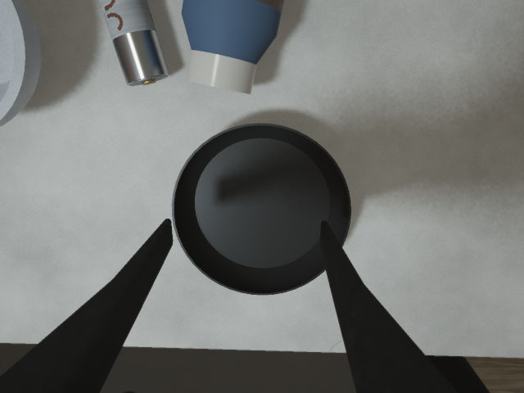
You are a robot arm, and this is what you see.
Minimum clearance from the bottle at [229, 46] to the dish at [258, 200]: 1.3 centimeters
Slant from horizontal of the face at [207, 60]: 18 degrees
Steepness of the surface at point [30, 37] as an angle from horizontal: 82 degrees
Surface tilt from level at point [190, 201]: 54 degrees
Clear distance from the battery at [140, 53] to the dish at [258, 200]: 3.7 centimeters
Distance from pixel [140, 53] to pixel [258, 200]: 9.1 centimeters
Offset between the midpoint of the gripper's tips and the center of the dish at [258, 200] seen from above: 0.6 centimeters
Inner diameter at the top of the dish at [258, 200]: 8.8 centimeters
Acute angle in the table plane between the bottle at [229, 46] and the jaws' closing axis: 79 degrees
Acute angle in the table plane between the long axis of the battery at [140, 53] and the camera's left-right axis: 75 degrees
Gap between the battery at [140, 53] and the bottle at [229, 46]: 1.3 centimeters
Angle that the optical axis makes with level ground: 75 degrees
